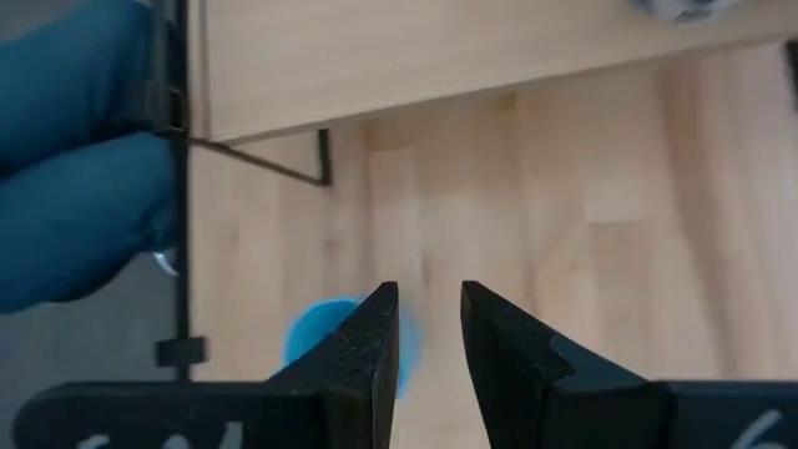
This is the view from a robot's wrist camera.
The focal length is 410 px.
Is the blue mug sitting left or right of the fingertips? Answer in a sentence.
That's left.
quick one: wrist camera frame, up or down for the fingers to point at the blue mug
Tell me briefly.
Down, in the image.
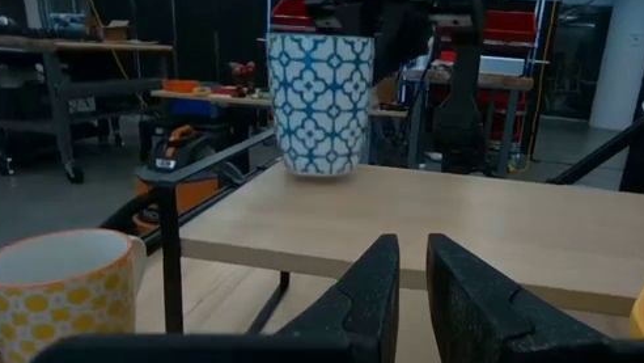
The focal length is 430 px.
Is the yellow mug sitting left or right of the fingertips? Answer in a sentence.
That's left.
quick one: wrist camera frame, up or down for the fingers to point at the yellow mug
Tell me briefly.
Down, in the image.
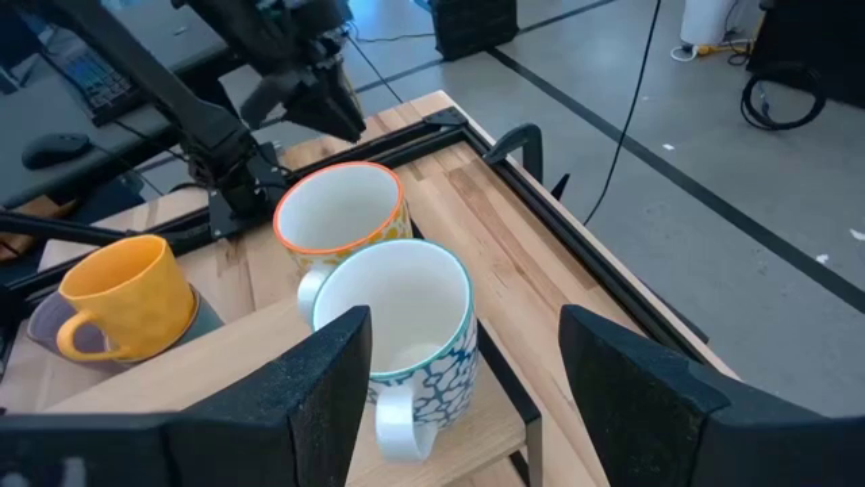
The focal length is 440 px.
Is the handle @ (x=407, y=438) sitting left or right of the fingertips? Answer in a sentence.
That's left.
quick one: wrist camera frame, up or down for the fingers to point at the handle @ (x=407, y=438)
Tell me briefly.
Down, in the image.
